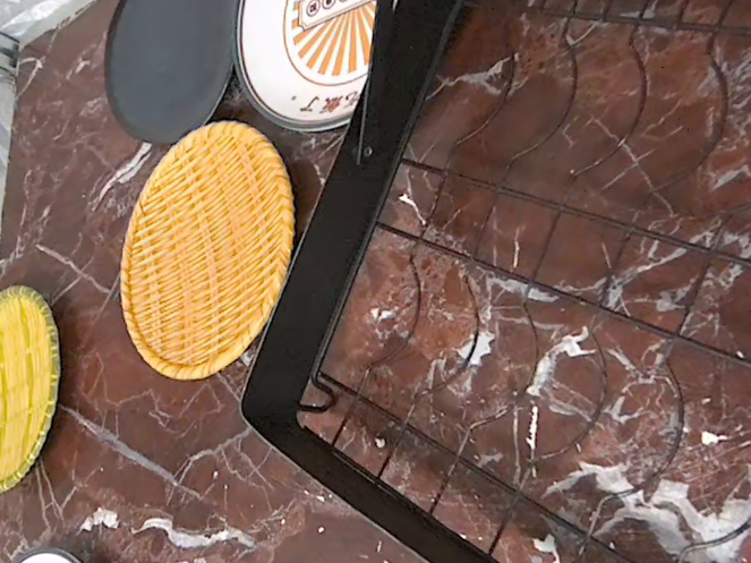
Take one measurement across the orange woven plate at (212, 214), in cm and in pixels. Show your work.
True size ≈ 17.6 cm
Edge pixels: (175, 377), (238, 124)
Size in the image = sqrt((238 - 175)^2 + (377 - 124)^2) = 261 px
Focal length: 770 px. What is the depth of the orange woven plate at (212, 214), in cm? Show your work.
Depth = focal length * true size / size in the image = 770 * 17.6 / 261 = 51.9 cm
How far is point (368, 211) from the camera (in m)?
0.446
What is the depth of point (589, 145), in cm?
39.7
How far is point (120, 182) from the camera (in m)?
0.681
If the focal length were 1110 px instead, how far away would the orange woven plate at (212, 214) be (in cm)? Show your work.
Depth = focal length * true size / size in the image = 1110 * 17.6 / 261 = 74.9 cm
